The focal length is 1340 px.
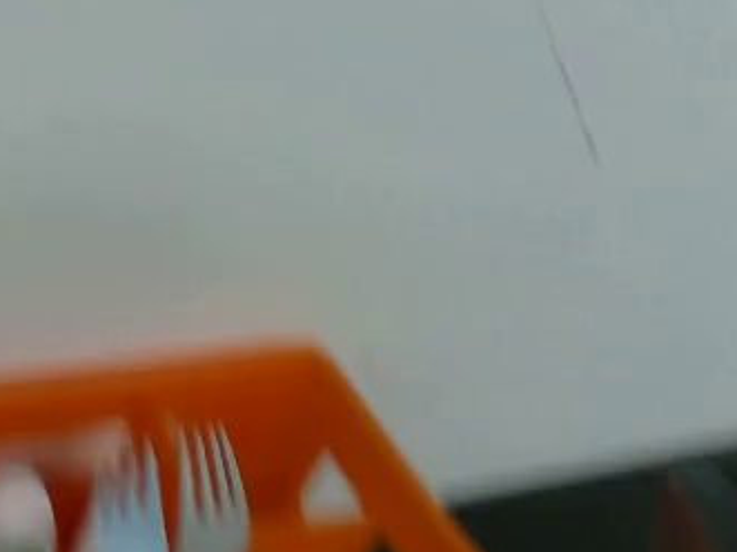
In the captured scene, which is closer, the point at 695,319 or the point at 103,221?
the point at 103,221

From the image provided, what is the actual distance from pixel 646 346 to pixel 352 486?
191 millimetres

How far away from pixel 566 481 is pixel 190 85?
1.117 ft

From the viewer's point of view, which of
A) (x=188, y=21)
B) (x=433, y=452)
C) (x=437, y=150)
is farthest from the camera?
(x=433, y=452)

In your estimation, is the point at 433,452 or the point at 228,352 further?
the point at 433,452

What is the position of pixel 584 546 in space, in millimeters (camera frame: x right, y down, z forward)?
(100, 127, 656)

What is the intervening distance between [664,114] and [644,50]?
37 millimetres

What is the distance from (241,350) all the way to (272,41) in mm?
127

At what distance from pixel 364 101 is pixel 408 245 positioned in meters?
0.074

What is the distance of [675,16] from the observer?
19.44 inches

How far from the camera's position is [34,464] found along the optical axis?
1.441ft

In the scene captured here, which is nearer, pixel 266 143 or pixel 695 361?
pixel 266 143

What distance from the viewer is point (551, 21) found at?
0.464 metres

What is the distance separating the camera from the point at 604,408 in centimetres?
63.4

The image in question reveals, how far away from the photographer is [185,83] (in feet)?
1.322

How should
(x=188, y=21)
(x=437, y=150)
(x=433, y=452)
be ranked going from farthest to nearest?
(x=433, y=452) > (x=437, y=150) > (x=188, y=21)

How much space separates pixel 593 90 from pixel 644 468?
25.9cm

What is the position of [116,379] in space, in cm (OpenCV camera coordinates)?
(-8.5, 3.5, 45.2)

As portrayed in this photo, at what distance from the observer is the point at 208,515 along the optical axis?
0.444 m

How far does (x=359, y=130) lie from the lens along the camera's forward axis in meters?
0.451

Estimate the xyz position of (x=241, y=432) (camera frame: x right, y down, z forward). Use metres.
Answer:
(-0.046, 0.058, 0.492)

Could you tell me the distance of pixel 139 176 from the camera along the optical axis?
416 mm

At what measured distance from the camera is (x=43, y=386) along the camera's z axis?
43.9cm
